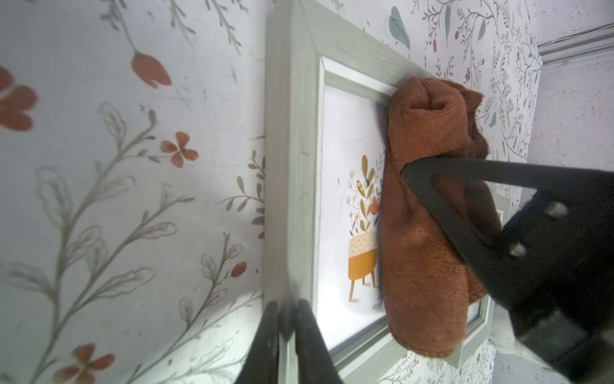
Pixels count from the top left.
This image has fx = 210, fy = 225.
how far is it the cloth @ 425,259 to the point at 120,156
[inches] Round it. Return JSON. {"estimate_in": 6}
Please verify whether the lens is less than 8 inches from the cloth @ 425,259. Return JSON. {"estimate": true}
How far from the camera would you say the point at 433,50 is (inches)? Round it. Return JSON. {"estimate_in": 7}
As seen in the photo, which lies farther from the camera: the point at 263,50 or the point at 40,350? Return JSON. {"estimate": "point at 263,50"}
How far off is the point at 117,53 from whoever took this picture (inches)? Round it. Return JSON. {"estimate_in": 3}
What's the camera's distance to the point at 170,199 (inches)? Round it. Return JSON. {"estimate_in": 3}
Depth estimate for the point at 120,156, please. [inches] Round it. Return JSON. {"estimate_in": 3}
